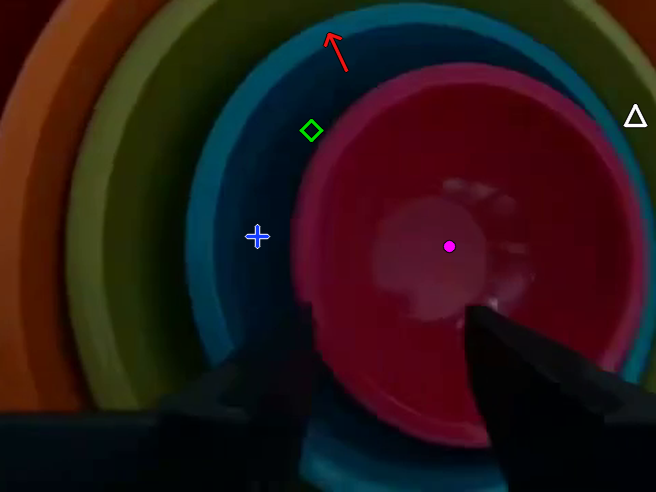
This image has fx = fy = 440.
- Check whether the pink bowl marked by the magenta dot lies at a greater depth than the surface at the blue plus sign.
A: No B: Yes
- B
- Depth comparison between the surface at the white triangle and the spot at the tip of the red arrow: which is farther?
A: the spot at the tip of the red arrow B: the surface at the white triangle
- B
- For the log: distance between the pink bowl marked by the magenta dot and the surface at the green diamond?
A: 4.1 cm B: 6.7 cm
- B
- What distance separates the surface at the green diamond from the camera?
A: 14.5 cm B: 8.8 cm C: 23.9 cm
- A
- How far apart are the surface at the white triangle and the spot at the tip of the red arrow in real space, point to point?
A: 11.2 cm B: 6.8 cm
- A
